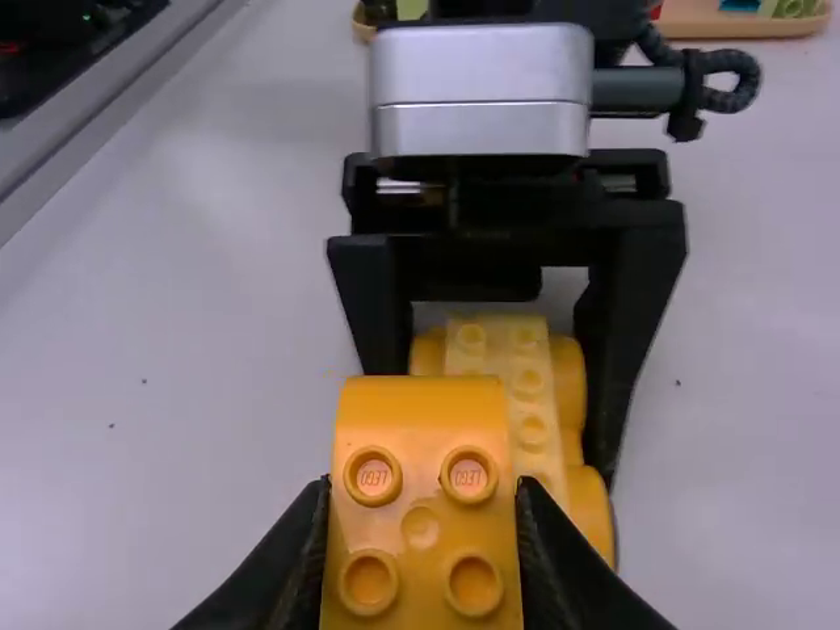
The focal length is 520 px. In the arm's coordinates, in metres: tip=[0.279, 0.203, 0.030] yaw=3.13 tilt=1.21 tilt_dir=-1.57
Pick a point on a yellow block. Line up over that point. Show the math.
Yellow block: pixel (420, 526)
Spot straight below the gripper: (425, 509)
Offset right in the image ≈ 0.000 m
Offset up in the image ≈ -0.006 m
Image right, in the arm's axes = (cos(yaw), sin(yaw)) = (cos(3.13), sin(3.13)) = (-1.000, 0.012)
Image up, in the arm's axes = (-sin(yaw), cos(yaw)) = (-0.012, -1.000)
Move = offset right × image right + offset up × image up = 0.000 × (-1.000, 0.012) + (-0.006) × (-0.012, -1.000) = (0.000, 0.006) m
Goal = tip + move = (0.279, 0.203) + (0.000, 0.006) = (0.279, 0.209) m
Distance to move = √(0.000² + 0.006²) = 0.006 m
Lined up to begin with (within 0.02 m)? 0.006 < 0.02, so yes
